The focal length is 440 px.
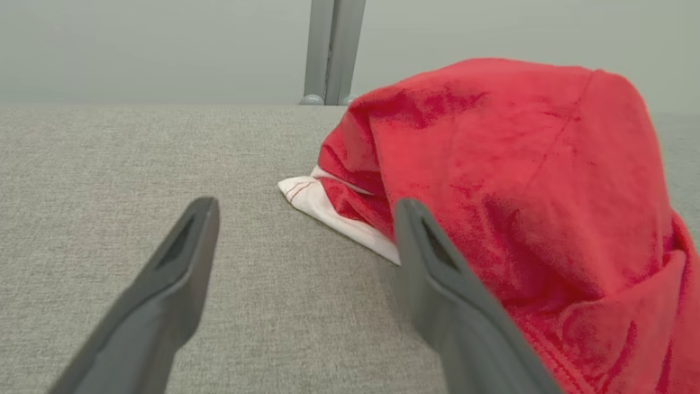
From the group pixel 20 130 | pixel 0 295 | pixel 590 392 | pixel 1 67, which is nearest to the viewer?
pixel 590 392

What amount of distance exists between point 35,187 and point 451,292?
248 millimetres

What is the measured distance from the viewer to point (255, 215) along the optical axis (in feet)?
0.79

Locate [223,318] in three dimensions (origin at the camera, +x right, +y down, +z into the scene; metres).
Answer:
(-0.054, 0.053, 0.185)

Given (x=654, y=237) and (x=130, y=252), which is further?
(x=130, y=252)

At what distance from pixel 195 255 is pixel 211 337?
0.11 metres

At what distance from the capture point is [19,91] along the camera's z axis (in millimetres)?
538

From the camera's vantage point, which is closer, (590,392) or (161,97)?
(590,392)

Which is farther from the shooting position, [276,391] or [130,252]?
[130,252]

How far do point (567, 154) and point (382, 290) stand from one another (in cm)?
10.0

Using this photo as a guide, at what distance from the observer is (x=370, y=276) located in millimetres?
218

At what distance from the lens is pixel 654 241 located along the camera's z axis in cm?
15.5

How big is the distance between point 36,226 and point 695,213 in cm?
40.3

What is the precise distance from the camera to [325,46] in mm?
630

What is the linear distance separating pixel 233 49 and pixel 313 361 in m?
0.52

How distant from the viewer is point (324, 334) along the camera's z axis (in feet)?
0.62

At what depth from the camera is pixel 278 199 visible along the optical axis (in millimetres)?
254

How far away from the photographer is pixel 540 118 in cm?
16.2

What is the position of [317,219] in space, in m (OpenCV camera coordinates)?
(-0.018, 0.013, 0.245)

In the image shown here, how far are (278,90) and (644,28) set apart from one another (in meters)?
0.59

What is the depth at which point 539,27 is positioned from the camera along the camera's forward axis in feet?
2.28

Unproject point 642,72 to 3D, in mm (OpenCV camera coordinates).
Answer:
(498, -213, 800)

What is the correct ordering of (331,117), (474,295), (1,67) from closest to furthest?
1. (474,295)
2. (331,117)
3. (1,67)
